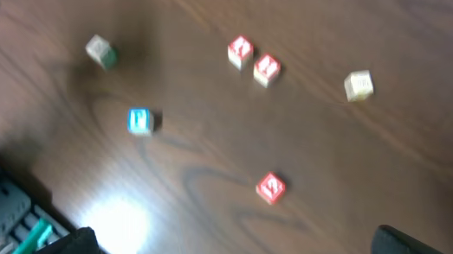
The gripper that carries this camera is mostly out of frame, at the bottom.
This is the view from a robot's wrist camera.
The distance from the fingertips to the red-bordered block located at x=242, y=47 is 40 cm.
